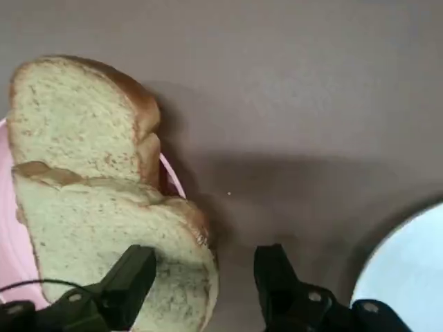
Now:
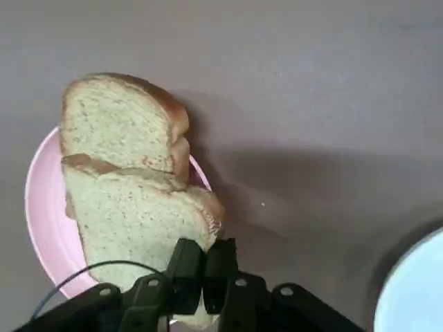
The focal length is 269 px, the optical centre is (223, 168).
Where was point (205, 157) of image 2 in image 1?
[177, 155]
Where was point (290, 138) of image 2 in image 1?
[271, 137]
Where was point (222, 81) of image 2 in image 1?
[199, 73]
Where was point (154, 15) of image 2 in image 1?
out of view
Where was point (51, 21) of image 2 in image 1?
out of view
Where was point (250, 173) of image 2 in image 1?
[227, 175]
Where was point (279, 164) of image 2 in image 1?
[259, 165]
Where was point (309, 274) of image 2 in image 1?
hidden
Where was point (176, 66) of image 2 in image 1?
[149, 54]
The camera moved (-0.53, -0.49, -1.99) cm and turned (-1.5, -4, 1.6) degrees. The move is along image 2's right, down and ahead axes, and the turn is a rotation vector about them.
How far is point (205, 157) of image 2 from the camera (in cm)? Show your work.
In image 1: (177, 155)
Lens distortion: small
Corrected for the turn = (177, 155) rotated by (1.5, 4, -1.6) degrees = (196, 149)
Disparity in x = 196 - 205 = -9 px, too small to triangulate
Depth by eye: about 22.4 cm
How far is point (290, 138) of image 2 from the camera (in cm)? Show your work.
In image 1: (271, 137)
Lens distortion: small
Corrected for the turn = (271, 137) rotated by (1.5, 4, -1.6) degrees = (290, 128)
Disparity in y = 128 - 138 = -10 px
Pixels from centre = 128 - 168 = -40 px
Depth = (focal length * move down - pixels from centre * move ahead) / disparity = (269 * (-0.49) - (-40) * (-1.99)) / (-10) = (-131.81 - 79.6) / (-10) = -211.41 / (-10) = 21.1 cm
